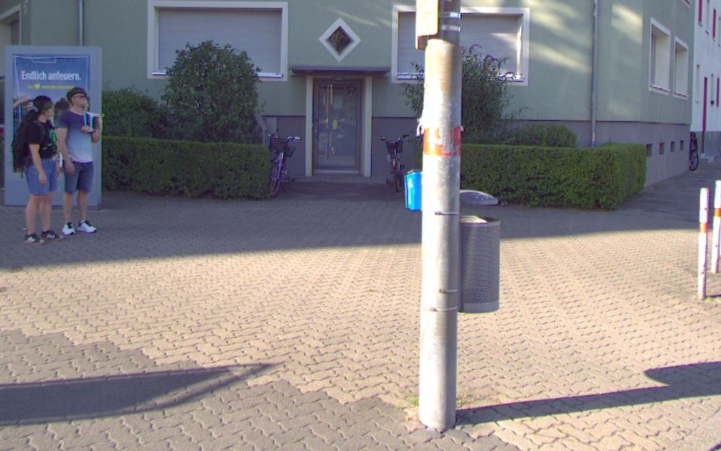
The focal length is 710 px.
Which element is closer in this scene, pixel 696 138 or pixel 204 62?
pixel 204 62

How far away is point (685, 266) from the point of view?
8112 millimetres

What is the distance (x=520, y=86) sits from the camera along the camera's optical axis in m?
16.3

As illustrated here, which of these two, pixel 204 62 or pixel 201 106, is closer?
pixel 204 62

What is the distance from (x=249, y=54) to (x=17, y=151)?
893cm

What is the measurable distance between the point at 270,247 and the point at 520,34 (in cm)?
1058

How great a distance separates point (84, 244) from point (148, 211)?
2.69 meters

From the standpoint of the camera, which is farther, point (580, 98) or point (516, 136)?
point (580, 98)

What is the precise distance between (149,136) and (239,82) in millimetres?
1989

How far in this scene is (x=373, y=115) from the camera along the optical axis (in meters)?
16.1

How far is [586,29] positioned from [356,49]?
17.4 feet

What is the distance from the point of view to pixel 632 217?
12195 mm

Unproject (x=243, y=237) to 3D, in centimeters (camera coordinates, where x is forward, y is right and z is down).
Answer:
(874, -144, 14)

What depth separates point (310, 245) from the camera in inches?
328

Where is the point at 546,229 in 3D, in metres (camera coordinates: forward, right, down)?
(10.51, 2.67, 0.04)

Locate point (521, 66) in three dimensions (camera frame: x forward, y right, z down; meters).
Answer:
(16.50, 3.74, -3.56)

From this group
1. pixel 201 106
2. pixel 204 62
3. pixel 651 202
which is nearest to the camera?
pixel 204 62

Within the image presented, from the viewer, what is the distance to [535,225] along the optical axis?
10.9m

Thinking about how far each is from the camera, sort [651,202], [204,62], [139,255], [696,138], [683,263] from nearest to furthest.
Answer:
1. [139,255]
2. [683,263]
3. [204,62]
4. [651,202]
5. [696,138]

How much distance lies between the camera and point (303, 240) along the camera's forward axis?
8.67 m

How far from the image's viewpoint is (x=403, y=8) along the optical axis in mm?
16079

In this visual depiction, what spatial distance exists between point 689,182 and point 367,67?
963cm

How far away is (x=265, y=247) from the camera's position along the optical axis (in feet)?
26.7
